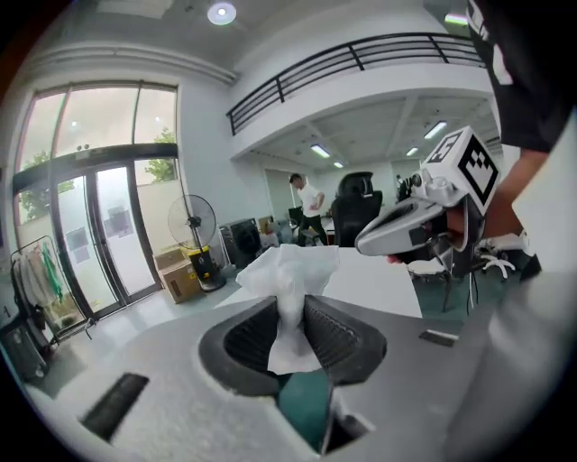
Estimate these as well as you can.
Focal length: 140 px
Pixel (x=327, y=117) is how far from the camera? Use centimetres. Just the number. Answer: 231.9
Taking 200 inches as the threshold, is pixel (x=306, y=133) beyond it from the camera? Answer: no
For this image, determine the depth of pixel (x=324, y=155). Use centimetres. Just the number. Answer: 397.4
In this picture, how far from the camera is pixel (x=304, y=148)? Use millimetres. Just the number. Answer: 3991
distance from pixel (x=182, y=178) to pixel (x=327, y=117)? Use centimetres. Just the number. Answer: 325.6
